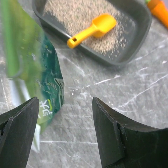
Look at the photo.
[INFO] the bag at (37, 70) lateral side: left
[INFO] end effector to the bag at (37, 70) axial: 10.7 centimeters
